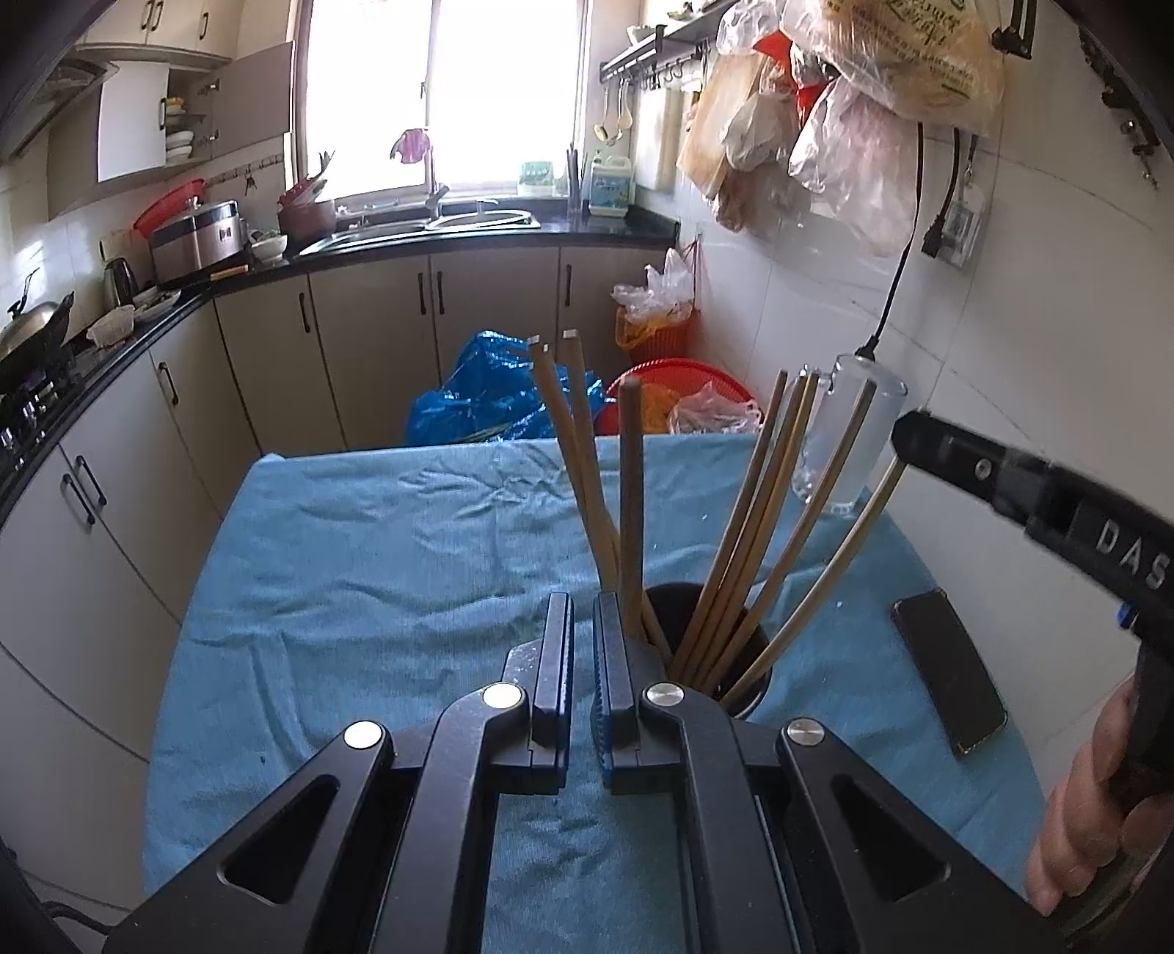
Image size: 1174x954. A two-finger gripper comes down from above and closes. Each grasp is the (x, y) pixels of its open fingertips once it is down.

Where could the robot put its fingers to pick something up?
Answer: [[833, 516], [875, 552]]

